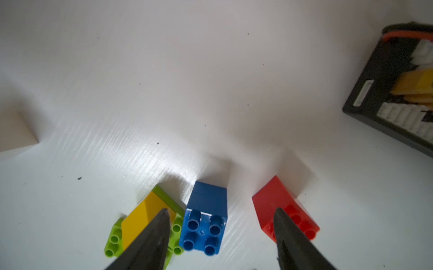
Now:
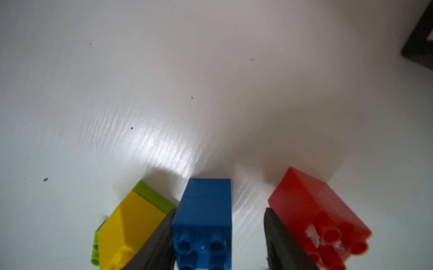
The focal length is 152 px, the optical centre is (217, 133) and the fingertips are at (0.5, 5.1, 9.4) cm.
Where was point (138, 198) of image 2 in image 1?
[156, 197]
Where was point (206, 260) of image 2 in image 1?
[203, 242]
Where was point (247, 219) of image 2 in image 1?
[238, 222]
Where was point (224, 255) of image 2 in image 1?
[217, 240]
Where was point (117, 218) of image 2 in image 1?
[141, 210]
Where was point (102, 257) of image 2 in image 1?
[122, 244]
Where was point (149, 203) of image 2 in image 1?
[164, 202]
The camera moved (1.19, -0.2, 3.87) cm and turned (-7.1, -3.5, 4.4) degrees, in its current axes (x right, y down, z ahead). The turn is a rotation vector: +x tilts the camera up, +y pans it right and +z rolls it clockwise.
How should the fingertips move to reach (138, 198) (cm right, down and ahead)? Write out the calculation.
In image 1: (156, 197)
Lens distortion: small
Corrected for the turn = (156, 197) rotated by (7.1, 3.5, -4.4) degrees = (173, 179)
Disparity in x = 173 − 138 = 35 px
Pixels from centre = 173 − 217 = -44 px
Depth = (focal length × move right − pixels from centre × move ahead) ÷ disparity = (152 × 1.19 − (-44) × 3.87) ÷ 35 = (180.88 − (-170.28)) ÷ 35 = 351.16 ÷ 35 = 10.0 cm
Right of the camera ≈ -5.3 cm
Down from the camera ≈ 4.0 cm
Offset = (right, down, depth) − fingertips = (-5.3, 4.0, 10.0) − (0.5, 5.1, 9.4) = (-5.8, -1.1, 0.6) cm
Between the fingers? no
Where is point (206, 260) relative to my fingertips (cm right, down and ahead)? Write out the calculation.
In image 1: (203, 242)
Lens distortion: small
Corrected for the turn = (203, 242) rotated by (7.1, 3.5, -4.4) degrees = (220, 216)
Disparity in y = 216 − 260 = -44 px
Pixels from centre = 216 − 133 = 83 px
Depth = (focal length × move down − pixels from centre × move ahead) ÷ disparity = (152 × (-0.2) − 83 × 3.87) ÷ (-44) = (-30.4 − 321.21) ÷ (-44) = -351.61 ÷ (-44) = 8.0 cm
Right of the camera ≈ -0.6 cm
Down from the camera ≈ 6.3 cm
Offset = (right, down, depth) − fingertips = (-0.6, 6.3, 8.0) − (0.5, 5.1, 9.4) = (-1.1, 1.2, -1.4) cm
Between the fingers? yes
